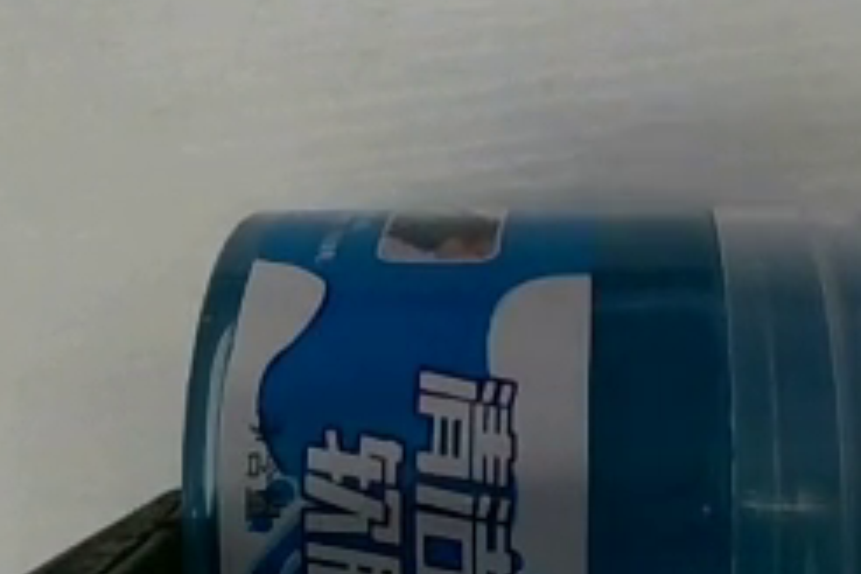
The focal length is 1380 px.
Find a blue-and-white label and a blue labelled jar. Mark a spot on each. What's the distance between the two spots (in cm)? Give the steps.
Blue-and-white label: pixel (400, 449), depth ≈ 12.5 cm
Blue labelled jar: pixel (554, 488), depth ≈ 12.4 cm
Offset across the image ≈ 1.4 cm
Depth offset = 12.5 − 12.4 = 0.1 cm
Straight-line distance = √(offset across the image² + depth offset²) = √(1.4² + 0.1²) = 1.4 cm
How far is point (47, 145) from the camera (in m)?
0.207
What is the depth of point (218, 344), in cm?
12.9
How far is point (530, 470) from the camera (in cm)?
12.5
